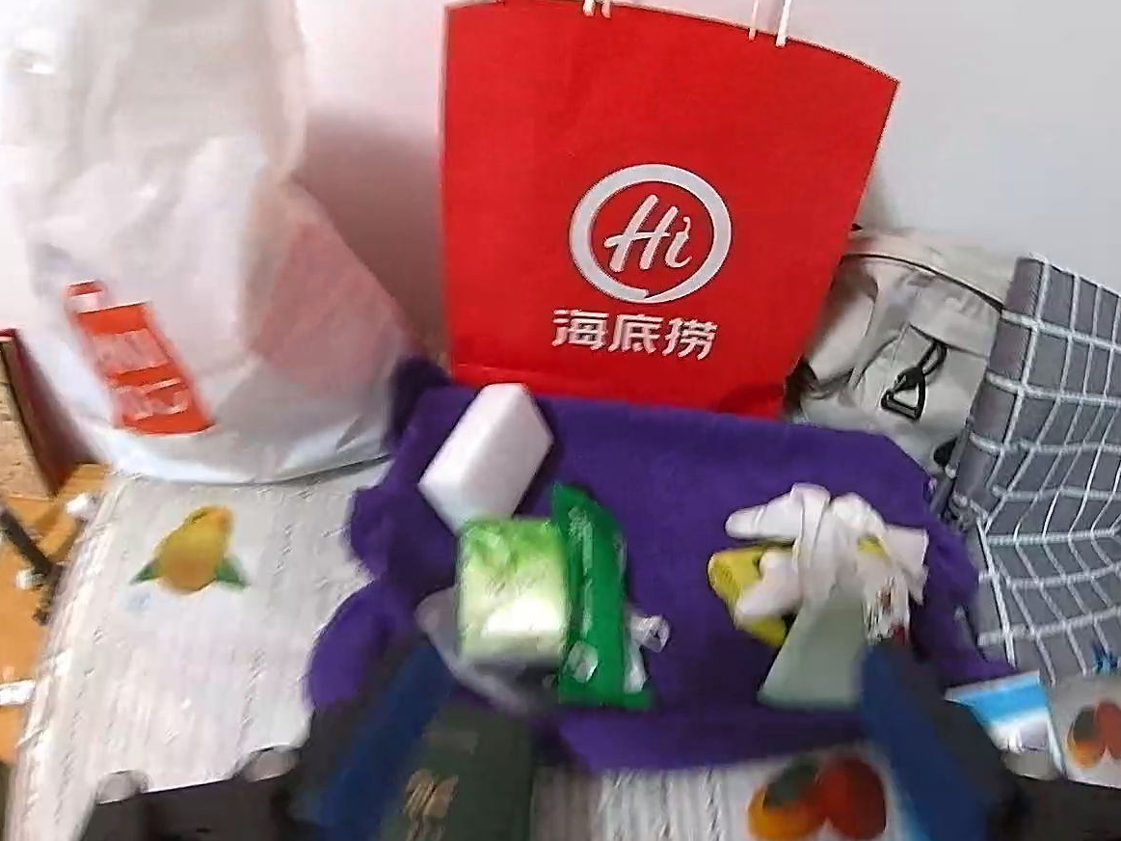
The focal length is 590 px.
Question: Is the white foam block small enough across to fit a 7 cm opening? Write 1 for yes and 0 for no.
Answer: 1

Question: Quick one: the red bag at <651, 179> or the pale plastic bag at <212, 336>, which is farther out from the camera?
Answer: It would be the red bag.

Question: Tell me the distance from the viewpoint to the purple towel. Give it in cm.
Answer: I'd say 39.1 cm.

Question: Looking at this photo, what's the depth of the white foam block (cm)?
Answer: Roughly 31.4 cm.

